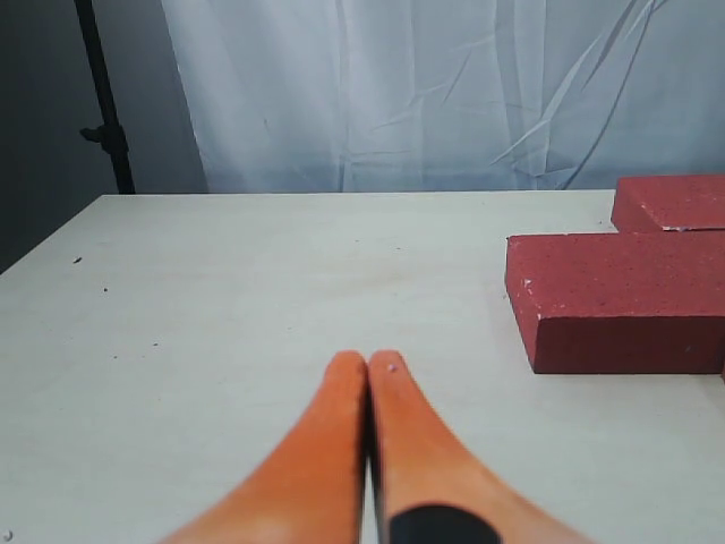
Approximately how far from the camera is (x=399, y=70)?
0.67 metres

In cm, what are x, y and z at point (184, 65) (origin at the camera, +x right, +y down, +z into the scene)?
(-22.0, -22.6, 70.0)

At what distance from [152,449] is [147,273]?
238mm

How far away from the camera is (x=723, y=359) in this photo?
0.39 meters

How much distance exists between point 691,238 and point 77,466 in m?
0.49

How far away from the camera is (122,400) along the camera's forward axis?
396mm

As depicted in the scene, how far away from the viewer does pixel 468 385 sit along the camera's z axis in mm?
389

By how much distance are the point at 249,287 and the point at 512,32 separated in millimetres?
414

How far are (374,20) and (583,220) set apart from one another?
12.90 inches

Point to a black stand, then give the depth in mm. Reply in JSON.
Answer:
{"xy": [101, 101], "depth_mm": 731}

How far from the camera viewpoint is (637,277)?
0.42 metres

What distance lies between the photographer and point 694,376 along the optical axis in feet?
1.28

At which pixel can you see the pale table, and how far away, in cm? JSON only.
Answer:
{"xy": [250, 296], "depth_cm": 50.7}

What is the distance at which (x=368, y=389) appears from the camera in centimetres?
9.8

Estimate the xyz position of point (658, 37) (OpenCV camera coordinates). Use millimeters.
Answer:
(332, -232, 628)

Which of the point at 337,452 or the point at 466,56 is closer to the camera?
the point at 337,452

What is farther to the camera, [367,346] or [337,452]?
[367,346]

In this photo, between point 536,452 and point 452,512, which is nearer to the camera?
point 452,512

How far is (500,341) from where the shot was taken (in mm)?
431
